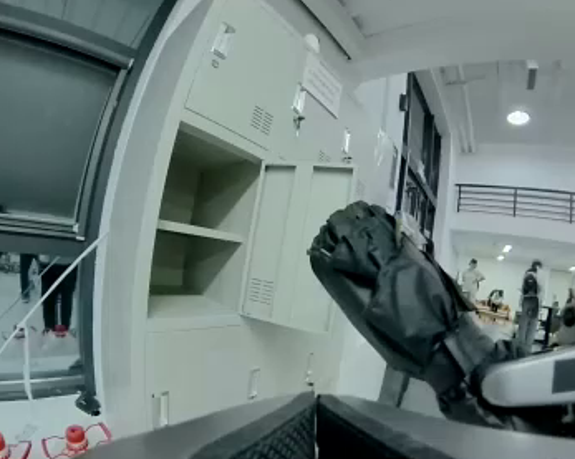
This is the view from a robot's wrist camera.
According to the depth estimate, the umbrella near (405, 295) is fifteen centimetres from the camera.
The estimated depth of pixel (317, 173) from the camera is sixty-three centimetres.
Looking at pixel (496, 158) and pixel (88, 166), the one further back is pixel (496, 158).
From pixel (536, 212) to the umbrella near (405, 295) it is seven hundred twenty-six centimetres.
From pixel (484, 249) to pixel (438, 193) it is one hundred eighty-seven centimetres.
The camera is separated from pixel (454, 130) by five hundred fifty centimetres.
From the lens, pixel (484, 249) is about five hundred thirteen centimetres away.
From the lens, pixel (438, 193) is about five hundred forty-six centimetres away.
